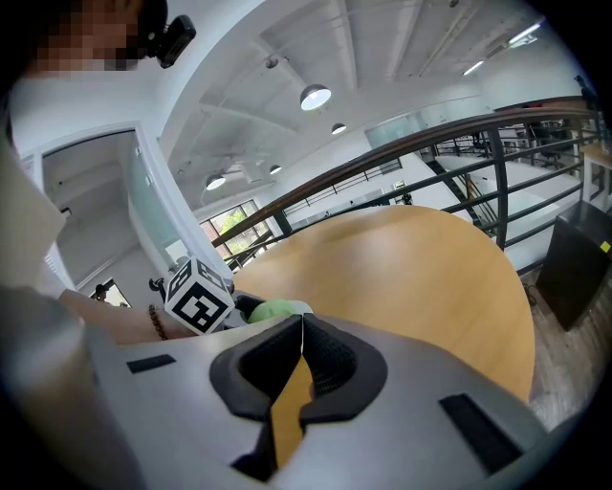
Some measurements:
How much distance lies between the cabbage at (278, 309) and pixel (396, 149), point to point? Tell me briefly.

About 77.5 cm, straight-line.

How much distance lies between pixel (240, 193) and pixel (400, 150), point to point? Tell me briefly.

About 566.4 cm, straight-line.

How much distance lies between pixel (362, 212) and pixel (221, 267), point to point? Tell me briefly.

About 121.0 cm, straight-line.

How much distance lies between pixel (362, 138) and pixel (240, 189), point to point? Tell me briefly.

About 534.7 cm, straight-line.

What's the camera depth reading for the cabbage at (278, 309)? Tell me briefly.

That's 24.8 cm.

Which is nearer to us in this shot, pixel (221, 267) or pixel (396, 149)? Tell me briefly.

pixel (396, 149)

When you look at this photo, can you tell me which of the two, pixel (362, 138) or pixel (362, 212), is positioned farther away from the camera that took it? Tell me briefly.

That's pixel (362, 138).

